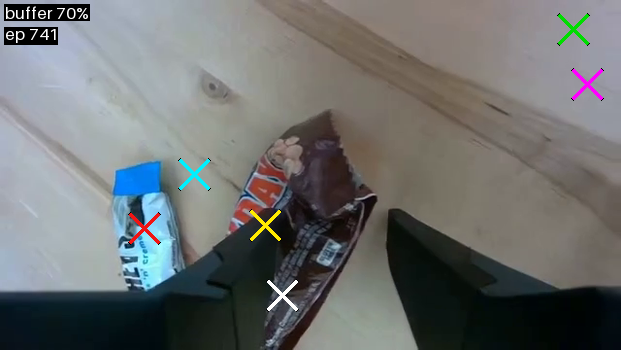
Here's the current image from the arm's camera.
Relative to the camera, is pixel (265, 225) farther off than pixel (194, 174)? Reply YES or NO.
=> NO.
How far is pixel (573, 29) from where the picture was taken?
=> It's 8.8 centimetres away.
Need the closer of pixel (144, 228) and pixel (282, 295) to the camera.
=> The closer one is pixel (282, 295).
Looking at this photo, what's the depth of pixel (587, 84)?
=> I'd say 8.9 centimetres.
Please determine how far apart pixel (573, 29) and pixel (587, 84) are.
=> Best guess: 1.6 centimetres.
